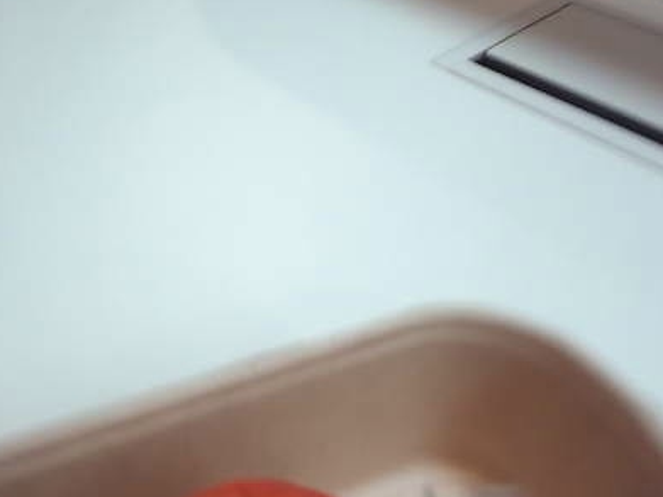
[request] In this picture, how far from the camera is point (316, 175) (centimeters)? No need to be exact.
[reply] about 33 centimeters
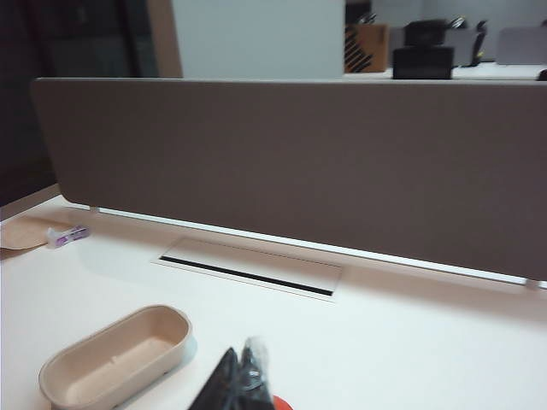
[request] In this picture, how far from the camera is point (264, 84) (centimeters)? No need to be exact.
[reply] about 68 centimeters
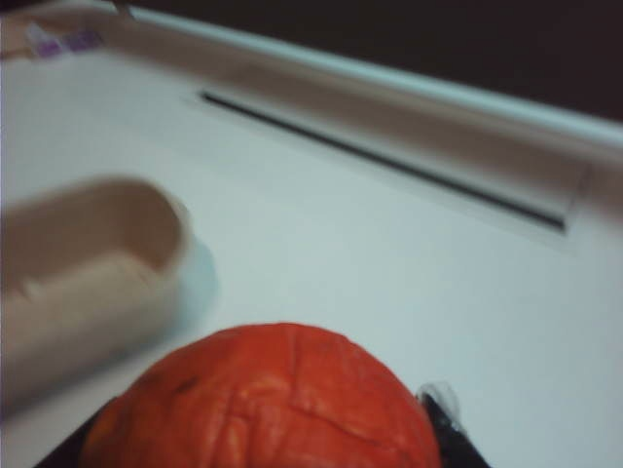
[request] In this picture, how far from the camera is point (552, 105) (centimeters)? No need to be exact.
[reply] about 40 centimeters
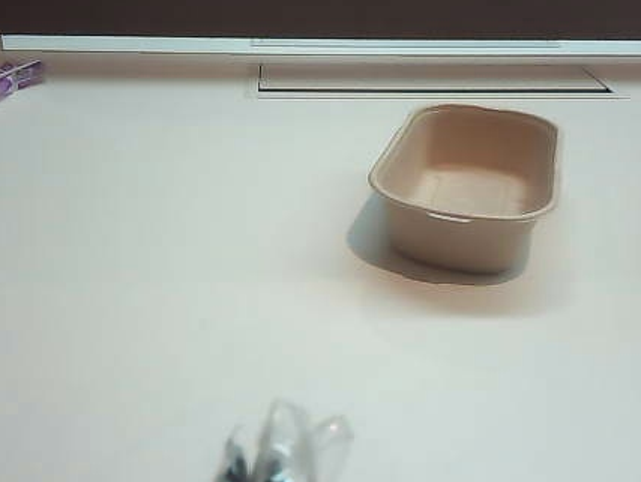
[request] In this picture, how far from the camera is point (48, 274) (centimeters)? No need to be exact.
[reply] about 41 centimeters
